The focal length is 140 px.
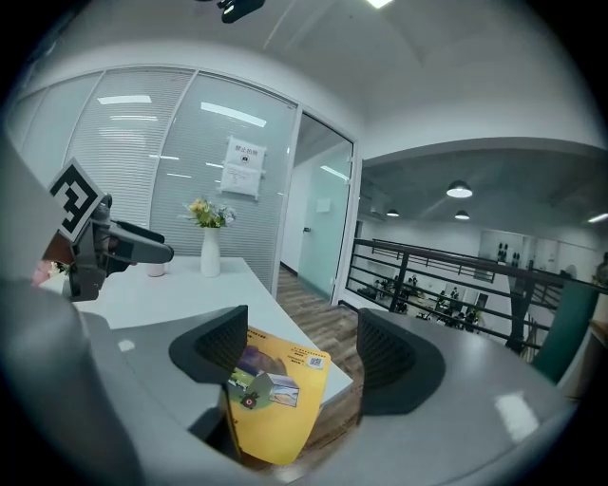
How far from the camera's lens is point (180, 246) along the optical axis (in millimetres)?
890

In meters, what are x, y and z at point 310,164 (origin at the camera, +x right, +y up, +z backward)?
(0.144, 1.376, -2.466)

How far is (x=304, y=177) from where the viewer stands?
2.621 m

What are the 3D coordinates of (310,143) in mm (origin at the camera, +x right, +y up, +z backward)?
(109, 1330, -1780)

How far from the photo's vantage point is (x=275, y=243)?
1301mm

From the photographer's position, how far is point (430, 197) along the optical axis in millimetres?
3112

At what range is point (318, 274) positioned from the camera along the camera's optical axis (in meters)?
2.143

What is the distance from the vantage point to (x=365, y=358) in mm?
66

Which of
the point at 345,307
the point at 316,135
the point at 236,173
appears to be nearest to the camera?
the point at 236,173

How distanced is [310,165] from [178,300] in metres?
2.677

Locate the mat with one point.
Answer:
(276,394)

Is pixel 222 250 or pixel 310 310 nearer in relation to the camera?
pixel 222 250

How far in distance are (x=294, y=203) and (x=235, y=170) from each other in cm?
192.3

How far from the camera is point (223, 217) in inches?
22.09

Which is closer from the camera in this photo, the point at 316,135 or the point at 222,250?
the point at 222,250

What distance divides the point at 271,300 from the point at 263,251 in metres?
0.812

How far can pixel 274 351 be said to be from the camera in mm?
265

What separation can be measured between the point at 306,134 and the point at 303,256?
1.881m
